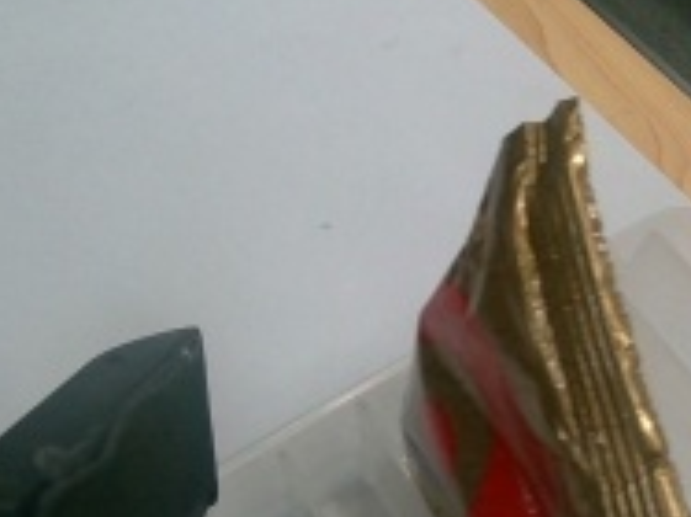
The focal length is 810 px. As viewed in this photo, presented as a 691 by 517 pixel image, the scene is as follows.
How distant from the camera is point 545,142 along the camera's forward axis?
9.2 cm

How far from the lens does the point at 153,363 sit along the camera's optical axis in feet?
0.287

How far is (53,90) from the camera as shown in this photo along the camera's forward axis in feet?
1.161

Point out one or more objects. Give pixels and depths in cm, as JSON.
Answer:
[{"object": "gold-and-red foil packet", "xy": [559, 492], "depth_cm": 8.4}]

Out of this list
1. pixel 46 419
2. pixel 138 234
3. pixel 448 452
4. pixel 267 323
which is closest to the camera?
pixel 46 419

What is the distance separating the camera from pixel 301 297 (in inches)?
11.79

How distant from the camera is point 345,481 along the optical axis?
10.14 inches

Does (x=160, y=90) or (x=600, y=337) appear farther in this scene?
(x=160, y=90)

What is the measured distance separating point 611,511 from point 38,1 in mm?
368

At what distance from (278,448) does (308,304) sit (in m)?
0.092

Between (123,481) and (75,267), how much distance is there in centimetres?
24.6

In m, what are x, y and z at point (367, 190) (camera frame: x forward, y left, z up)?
(0.325, -0.010, 0.027)

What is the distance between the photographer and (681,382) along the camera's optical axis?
0.852 feet

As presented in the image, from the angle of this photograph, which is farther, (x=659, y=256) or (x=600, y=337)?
(x=659, y=256)

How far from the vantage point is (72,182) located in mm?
329

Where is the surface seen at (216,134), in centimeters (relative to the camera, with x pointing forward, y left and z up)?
(34.1, 5.0, 4.9)

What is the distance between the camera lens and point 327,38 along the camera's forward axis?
0.369 m
